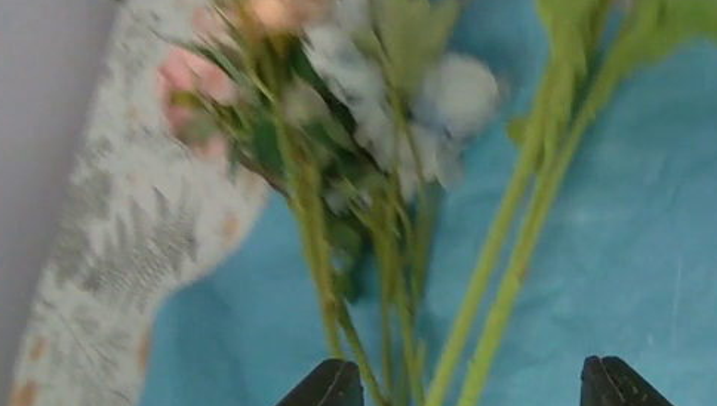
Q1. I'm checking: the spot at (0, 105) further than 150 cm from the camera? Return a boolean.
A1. False

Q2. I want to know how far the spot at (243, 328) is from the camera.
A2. 40.0 cm

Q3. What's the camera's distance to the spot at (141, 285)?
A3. 49.8 cm

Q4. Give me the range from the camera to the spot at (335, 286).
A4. 30.5 cm

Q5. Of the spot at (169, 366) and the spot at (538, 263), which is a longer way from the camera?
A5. The spot at (169, 366)

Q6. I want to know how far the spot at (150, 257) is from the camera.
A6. 50.1 cm

